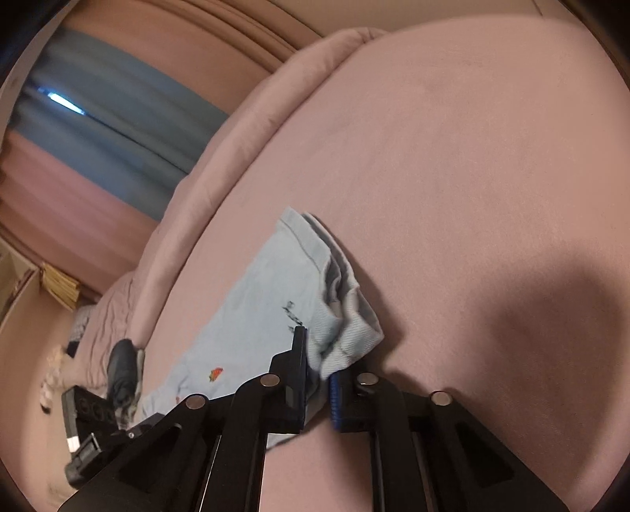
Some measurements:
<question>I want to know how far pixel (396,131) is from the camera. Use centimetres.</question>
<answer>Looks like 15.2 cm.</answer>
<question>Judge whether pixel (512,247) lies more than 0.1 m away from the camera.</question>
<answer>Nope</answer>
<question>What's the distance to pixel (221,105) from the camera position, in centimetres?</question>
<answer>That's 87.1 cm.</answer>
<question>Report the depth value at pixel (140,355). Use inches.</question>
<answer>21.9 in from the camera.</answer>
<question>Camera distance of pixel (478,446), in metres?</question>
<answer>About 0.043 m from the camera.</answer>
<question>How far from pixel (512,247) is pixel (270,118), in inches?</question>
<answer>The distance is about 18.8 in.</answer>
